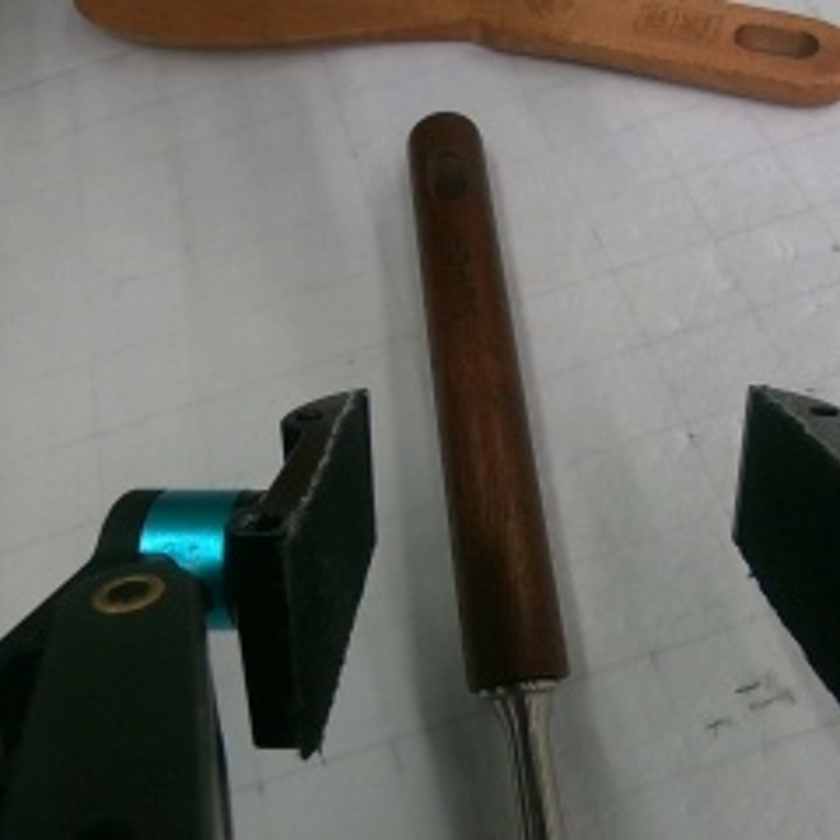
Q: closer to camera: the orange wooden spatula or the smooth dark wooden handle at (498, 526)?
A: smooth dark wooden handle
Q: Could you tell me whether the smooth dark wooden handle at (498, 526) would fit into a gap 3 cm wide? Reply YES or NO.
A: YES
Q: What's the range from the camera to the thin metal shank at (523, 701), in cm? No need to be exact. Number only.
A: 13
